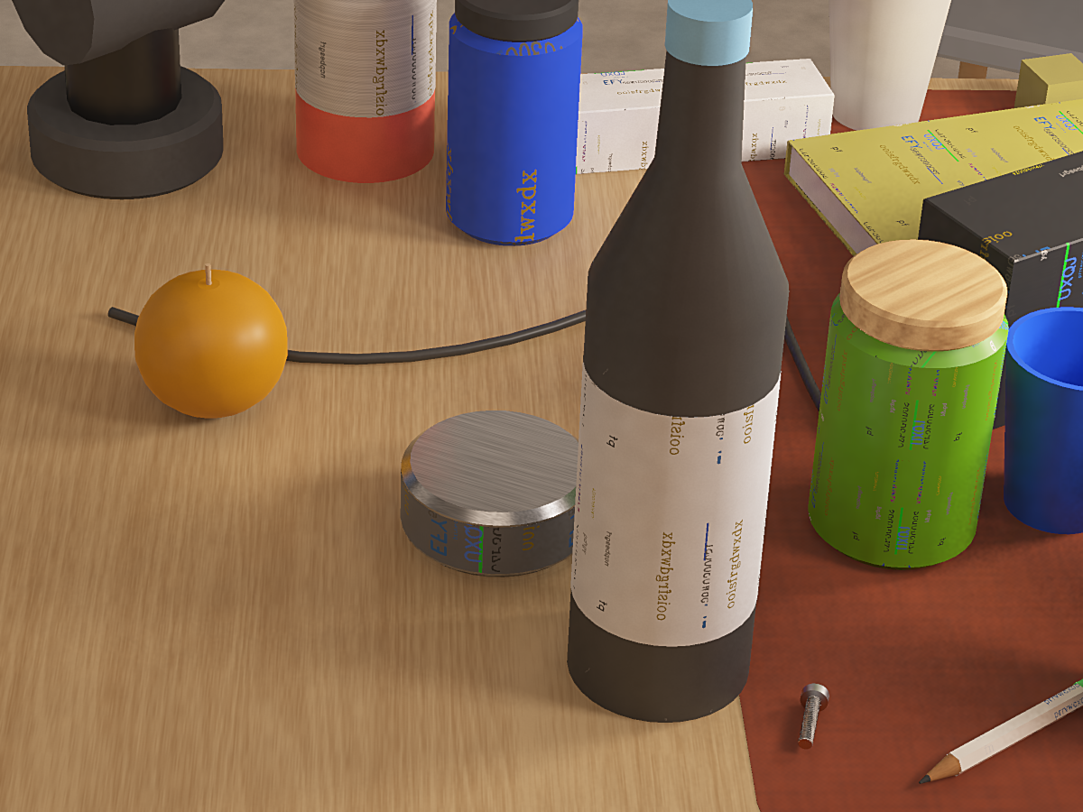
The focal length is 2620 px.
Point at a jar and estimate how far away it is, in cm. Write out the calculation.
Pixel: (908, 403)
Opposite edges: (880, 567), (932, 240)
Span in the image = sqrt((932 - 880)^2 + (567 - 240)^2) = 331 px
True span ≈ 14.3 cm
Distance = focal length * true span / span in the image = 2620 * 14.3 / 331 = 113.2 cm
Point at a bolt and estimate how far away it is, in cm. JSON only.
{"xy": [812, 706], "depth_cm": 105.7}
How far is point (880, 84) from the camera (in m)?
1.46
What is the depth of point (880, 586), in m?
1.14
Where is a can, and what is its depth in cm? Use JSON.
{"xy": [491, 493], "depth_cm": 112.6}
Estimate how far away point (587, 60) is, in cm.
313.5
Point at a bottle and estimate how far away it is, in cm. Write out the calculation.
Pixel: (679, 401)
Opposite edges: (583, 354), (781, 365)
Span in the image = sqrt((781 - 583)^2 + (365 - 354)^2) = 198 px
True span ≈ 7.5 cm
Distance = focal length * true span / span in the image = 2620 * 7.5 / 198 = 99.2 cm
